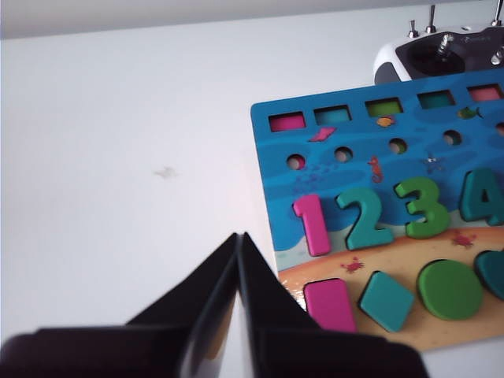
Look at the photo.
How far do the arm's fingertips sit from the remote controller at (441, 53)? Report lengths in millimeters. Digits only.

277

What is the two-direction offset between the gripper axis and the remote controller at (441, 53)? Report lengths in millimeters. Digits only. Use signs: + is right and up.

155, 45

